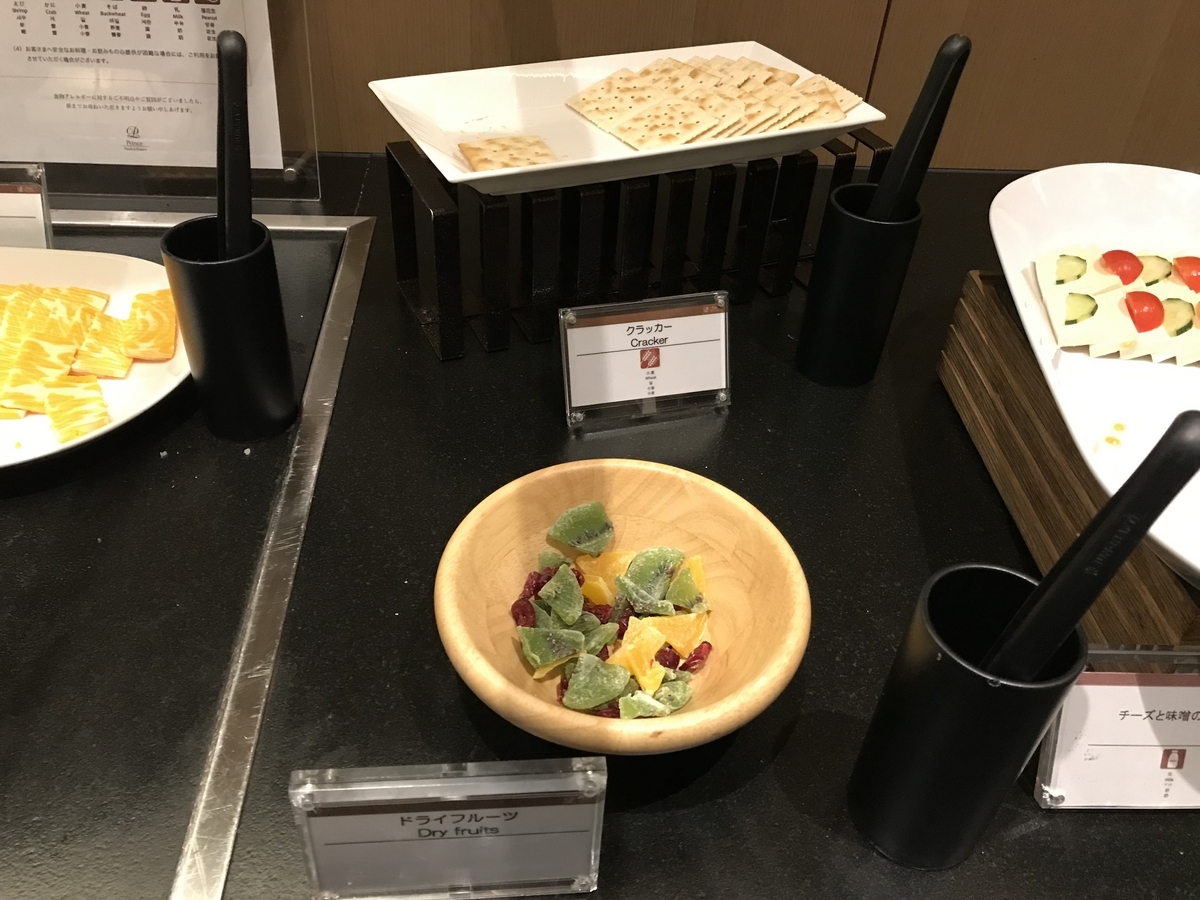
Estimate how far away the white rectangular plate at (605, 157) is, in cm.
60.3
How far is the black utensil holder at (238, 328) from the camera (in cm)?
51.1
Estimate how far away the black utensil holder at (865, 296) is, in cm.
57.2
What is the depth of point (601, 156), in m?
0.589
